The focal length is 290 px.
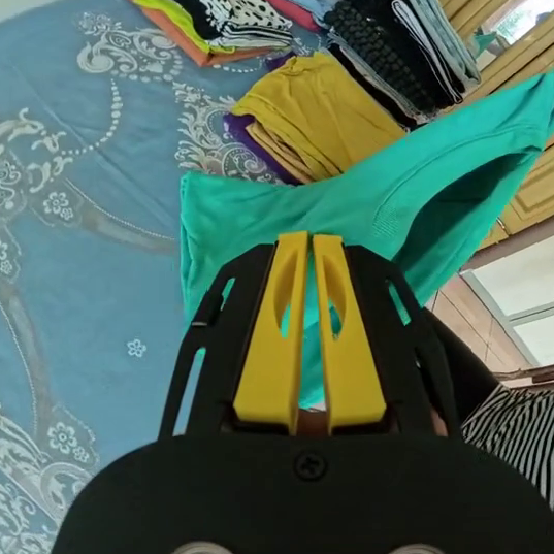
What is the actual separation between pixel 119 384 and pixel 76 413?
3.17 inches

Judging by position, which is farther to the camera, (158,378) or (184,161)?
(184,161)

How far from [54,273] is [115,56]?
1.768 feet

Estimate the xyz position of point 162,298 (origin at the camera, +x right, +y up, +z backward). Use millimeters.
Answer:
(-182, -36, -446)

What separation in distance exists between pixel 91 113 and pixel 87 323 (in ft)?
1.34

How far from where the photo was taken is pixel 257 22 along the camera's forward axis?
22.34 inches

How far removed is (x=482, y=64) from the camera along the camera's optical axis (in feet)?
3.25

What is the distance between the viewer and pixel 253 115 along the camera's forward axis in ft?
1.86

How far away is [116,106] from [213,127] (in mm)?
218

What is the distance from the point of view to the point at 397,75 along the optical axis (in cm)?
70.1

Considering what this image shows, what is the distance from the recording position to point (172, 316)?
445mm

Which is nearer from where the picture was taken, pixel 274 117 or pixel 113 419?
pixel 113 419

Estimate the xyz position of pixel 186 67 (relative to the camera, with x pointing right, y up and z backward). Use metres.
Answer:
(-0.242, 0.512, -0.594)

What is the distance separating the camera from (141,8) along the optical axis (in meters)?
0.56

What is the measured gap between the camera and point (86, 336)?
1.249 feet

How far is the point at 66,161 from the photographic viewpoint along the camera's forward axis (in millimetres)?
428

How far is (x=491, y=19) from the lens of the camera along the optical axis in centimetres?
77.2

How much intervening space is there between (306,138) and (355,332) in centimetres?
58.1

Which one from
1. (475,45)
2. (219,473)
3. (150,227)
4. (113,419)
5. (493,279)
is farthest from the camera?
(493,279)

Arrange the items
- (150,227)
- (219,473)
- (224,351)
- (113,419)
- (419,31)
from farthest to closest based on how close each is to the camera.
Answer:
1. (419,31)
2. (150,227)
3. (113,419)
4. (224,351)
5. (219,473)

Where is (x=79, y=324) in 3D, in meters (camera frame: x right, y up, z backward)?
(-0.294, -0.075, -0.381)

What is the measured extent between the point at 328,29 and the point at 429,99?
471 mm

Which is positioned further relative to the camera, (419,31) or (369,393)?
(419,31)
